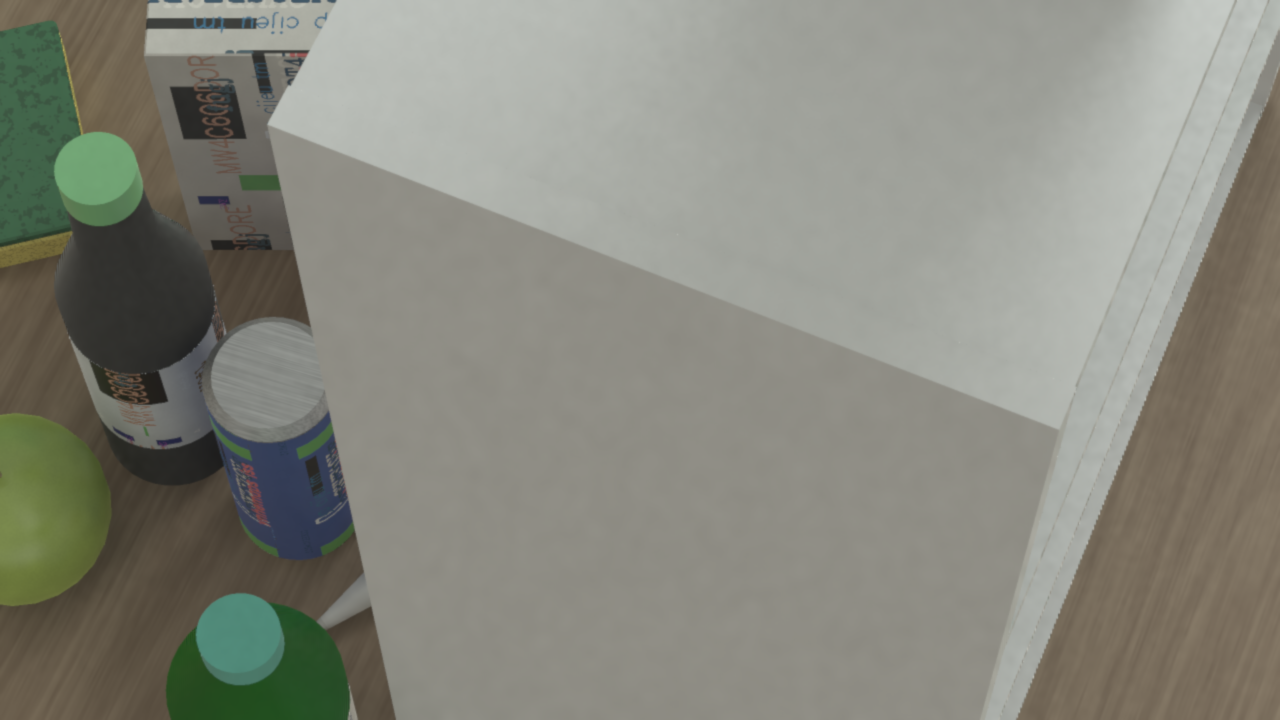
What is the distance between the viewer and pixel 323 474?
135.3cm

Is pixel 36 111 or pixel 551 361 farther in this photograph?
pixel 36 111

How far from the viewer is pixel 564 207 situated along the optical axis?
845 mm

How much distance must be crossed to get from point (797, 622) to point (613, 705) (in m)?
0.160

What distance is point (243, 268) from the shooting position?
4.863ft

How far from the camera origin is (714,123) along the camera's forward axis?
0.855 meters

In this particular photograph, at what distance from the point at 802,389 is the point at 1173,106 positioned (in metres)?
0.117

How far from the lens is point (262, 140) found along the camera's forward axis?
1.393m

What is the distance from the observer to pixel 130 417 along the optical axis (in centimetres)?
137.7

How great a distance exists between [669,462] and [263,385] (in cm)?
40.2

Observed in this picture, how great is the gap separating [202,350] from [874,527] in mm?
490

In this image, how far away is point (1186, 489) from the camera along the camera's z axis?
143.8 cm

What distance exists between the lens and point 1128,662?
1406mm

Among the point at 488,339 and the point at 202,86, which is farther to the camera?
the point at 202,86

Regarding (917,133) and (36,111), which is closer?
(917,133)

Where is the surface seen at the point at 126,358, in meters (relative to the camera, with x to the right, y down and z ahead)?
(-0.199, -0.001, 1.322)

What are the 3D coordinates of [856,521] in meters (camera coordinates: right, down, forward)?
(0.059, 0.044, 0.923)
